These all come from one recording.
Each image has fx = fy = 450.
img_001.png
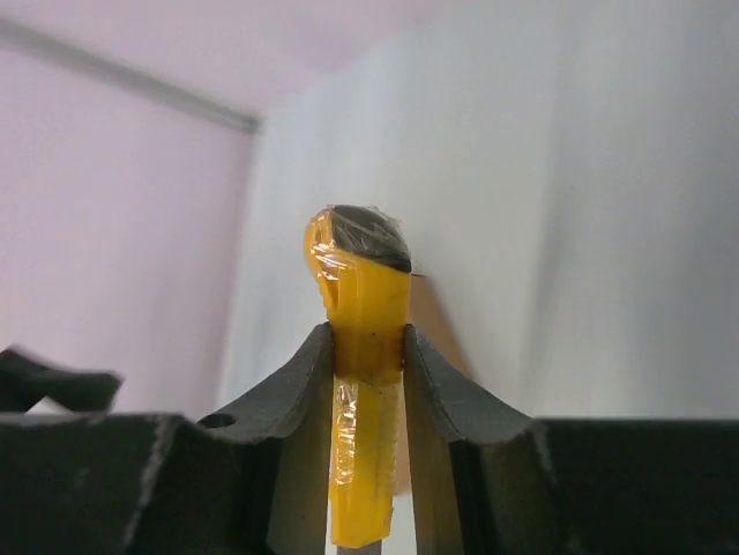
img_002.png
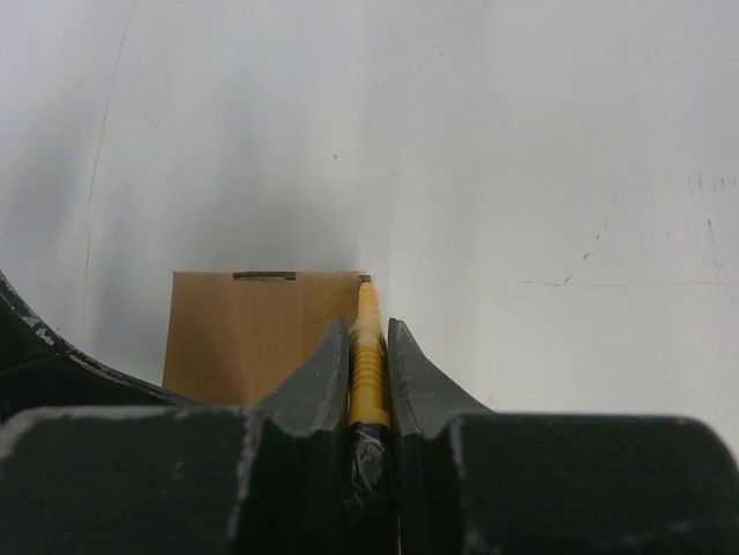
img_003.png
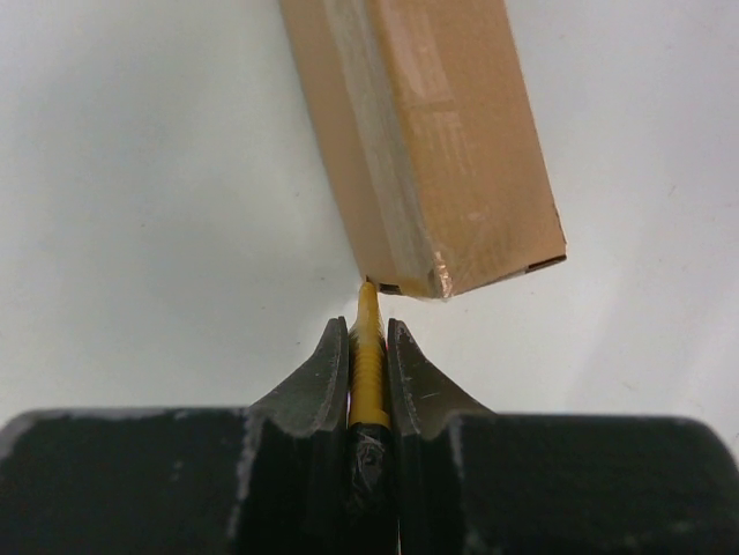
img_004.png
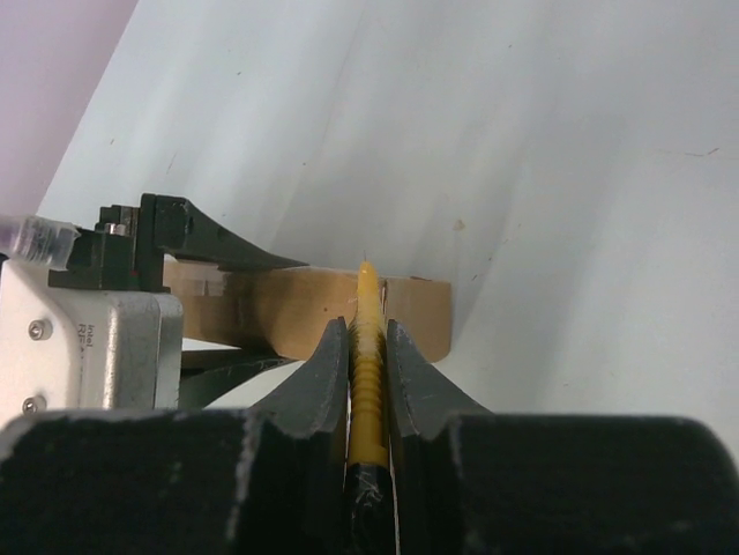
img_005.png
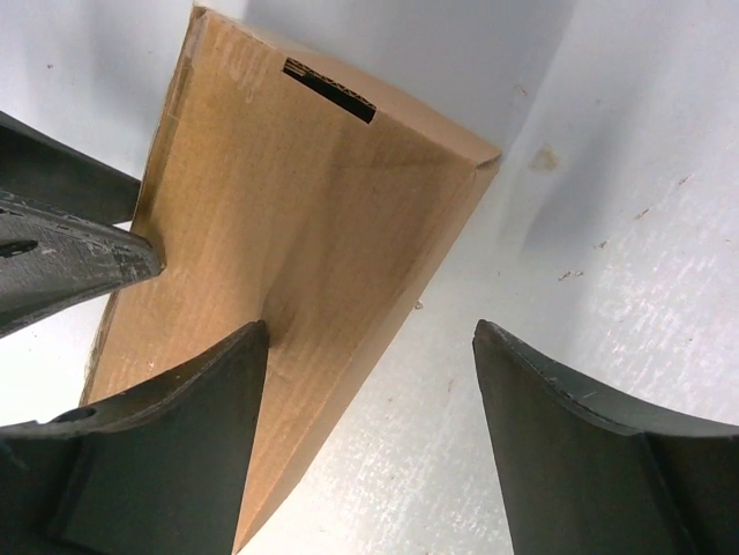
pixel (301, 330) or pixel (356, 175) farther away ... pixel (301, 330)
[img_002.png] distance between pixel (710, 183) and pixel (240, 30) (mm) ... 335
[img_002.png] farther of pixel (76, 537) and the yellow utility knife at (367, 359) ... yellow utility knife at (367, 359)
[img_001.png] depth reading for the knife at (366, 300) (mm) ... 137
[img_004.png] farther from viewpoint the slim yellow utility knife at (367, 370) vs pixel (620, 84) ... pixel (620, 84)
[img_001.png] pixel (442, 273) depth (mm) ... 453
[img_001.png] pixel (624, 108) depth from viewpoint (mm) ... 337
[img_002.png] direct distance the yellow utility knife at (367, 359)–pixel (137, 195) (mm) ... 236
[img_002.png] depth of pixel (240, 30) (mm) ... 320
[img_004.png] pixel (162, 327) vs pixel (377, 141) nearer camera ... pixel (162, 327)
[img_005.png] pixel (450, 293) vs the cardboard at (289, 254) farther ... pixel (450, 293)
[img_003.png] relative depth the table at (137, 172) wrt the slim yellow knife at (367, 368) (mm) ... 93
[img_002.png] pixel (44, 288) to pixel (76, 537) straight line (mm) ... 298
